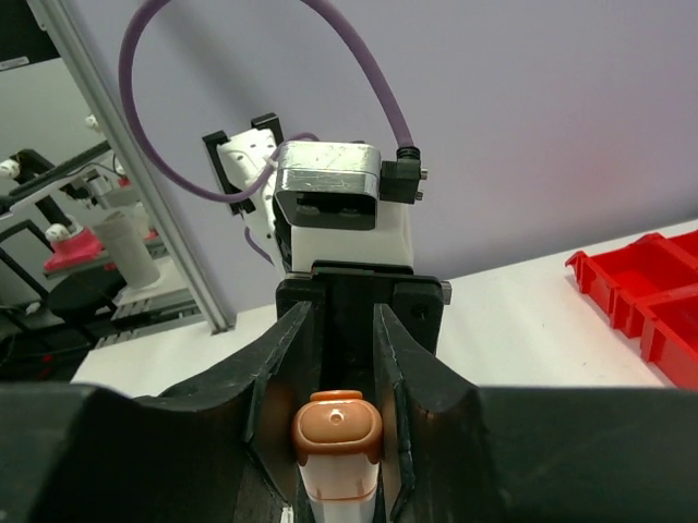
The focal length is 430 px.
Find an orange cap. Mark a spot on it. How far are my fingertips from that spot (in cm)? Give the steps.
Where the fingertips would meet: pixel (341, 313), depth ≈ 14.9 cm
Orange cap: pixel (338, 424), depth ≈ 9.8 cm
Ahead = object depth − fingertip depth = 9.8 − 14.9 = -5.1 cm
Right of the fingertips ≈ 0.1 cm
Down from the fingertips ≈ 1.9 cm
Straight-line distance = √(ahead² + right² + down²) = √((-5.1)² + 0.1² + 1.9²) = 5.4 cm
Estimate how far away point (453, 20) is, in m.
0.644
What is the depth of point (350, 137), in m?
0.734
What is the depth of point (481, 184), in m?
0.777
